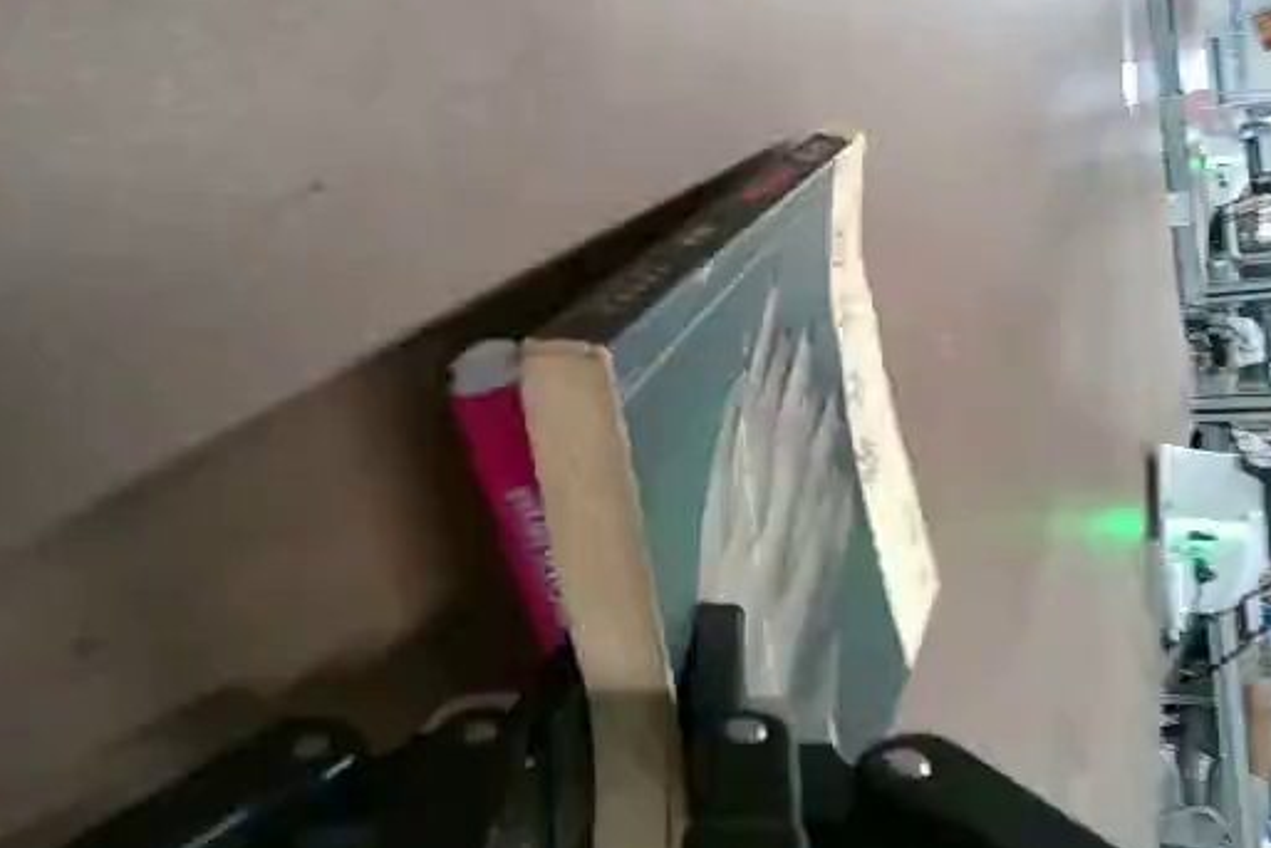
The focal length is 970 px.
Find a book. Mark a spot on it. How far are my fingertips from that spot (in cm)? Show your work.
Where the fingertips would meet: pixel (657, 653), depth ≈ 15.6 cm
Book: pixel (486, 395), depth ≈ 16.6 cm
Ahead = object depth - fingertip depth = 16.6 - 15.6 = 1.0 cm
Right of the fingertips ≈ -3.0 cm
Down from the fingertips ≈ -4.1 cm
Straight-line distance = √(ahead² + right² + down²) = √(1.0² + (-3.0)² + (-4.1)²) = 5.2 cm
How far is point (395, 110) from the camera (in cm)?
16.5
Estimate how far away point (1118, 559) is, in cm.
84.6
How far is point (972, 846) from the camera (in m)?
0.093
